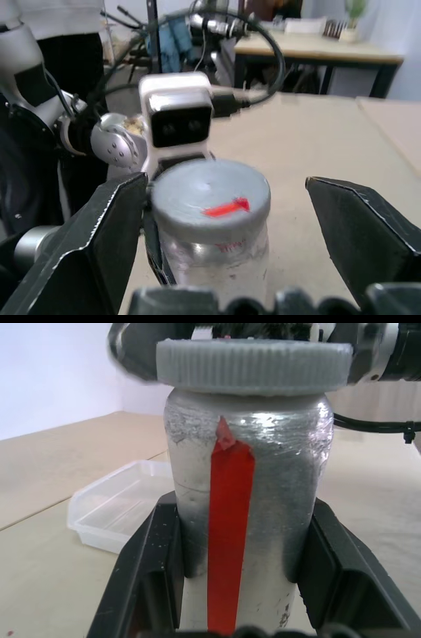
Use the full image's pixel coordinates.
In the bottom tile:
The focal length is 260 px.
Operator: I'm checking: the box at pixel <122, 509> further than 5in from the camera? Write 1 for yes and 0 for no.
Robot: 1
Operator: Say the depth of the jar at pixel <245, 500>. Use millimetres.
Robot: 61mm
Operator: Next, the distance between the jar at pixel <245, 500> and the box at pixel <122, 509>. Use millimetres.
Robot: 233mm
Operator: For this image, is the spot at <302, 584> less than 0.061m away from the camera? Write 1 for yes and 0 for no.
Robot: 0
